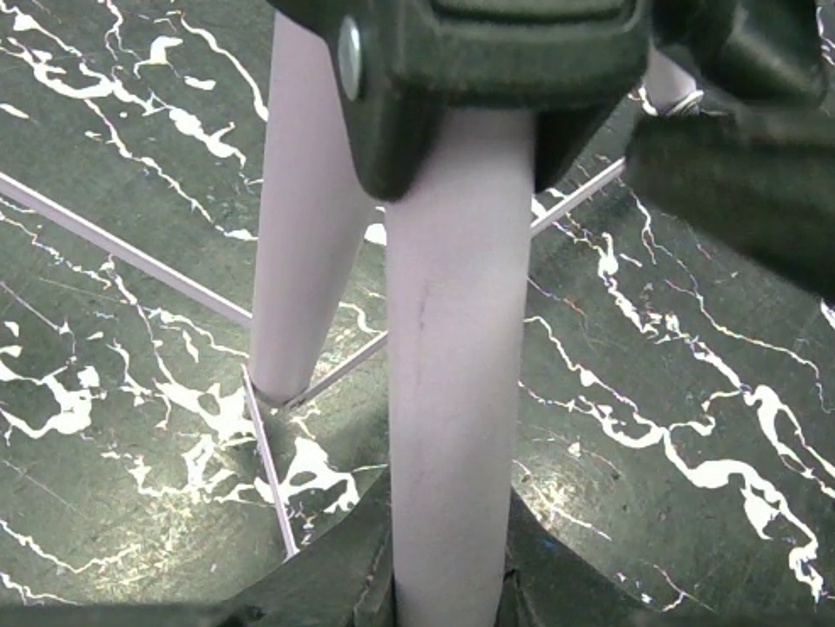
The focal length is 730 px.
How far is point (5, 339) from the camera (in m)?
0.250
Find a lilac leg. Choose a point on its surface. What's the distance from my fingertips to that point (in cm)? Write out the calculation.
Where the fingertips would meet: pixel (446, 481), depth ≈ 14.9 cm
Lilac leg: pixel (458, 233), depth ≈ 6.0 cm
Forward = object depth - fingertip depth = 6.0 - 14.9 = -8.9 cm
Right of the fingertips ≈ 0.2 cm
Down from the fingertips ≈ -3.1 cm
Distance = √(forward² + right² + down²) = √((-8.9)² + 0.2² + (-3.1)²) = 9.4 cm
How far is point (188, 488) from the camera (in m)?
0.256
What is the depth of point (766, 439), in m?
0.333
